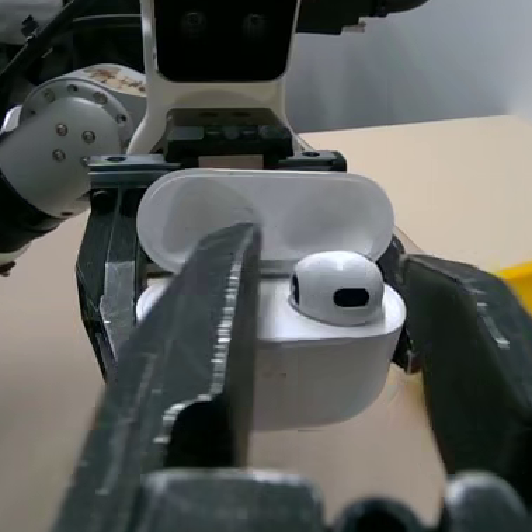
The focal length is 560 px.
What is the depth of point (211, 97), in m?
0.170
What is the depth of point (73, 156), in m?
0.236
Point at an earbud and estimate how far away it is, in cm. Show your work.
Pixel: (336, 284)
Edges: (291, 288), (383, 288)
Span in the image = 383 - 291 = 92 px
Physical span ≈ 1.8 cm
Depth = focal length * physical span / span in the image = 560 * 1.8 / 92 = 11.0 cm
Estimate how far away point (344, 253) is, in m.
0.106
